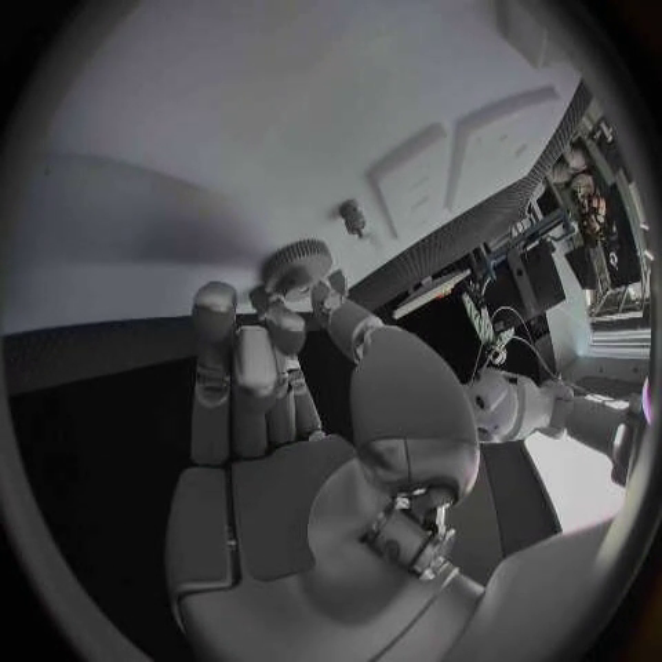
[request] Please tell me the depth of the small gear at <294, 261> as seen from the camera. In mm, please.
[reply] 125mm.
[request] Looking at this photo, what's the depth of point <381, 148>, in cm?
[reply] 7.7cm.
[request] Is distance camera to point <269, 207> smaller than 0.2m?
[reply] Yes.
